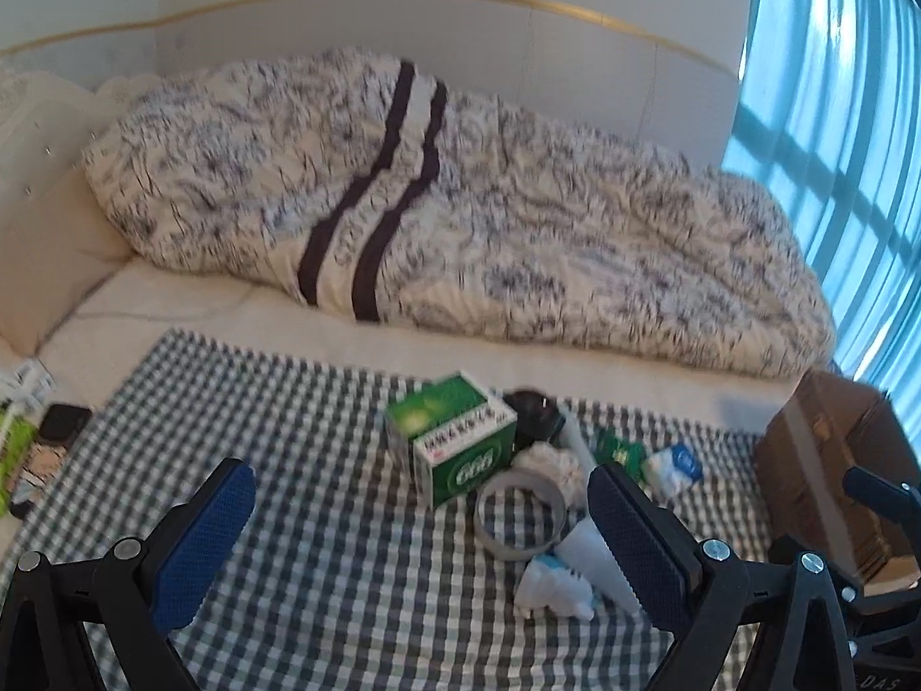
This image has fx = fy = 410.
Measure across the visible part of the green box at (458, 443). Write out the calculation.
Physical span ≈ 10.5 cm
Endpoints: (425, 385), (481, 483)
Apparent span = sqrt((481 - 425)^2 + (483 - 385)^2) = 113 px
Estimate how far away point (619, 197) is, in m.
0.719
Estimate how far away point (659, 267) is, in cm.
60.2
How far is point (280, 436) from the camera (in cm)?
39.8
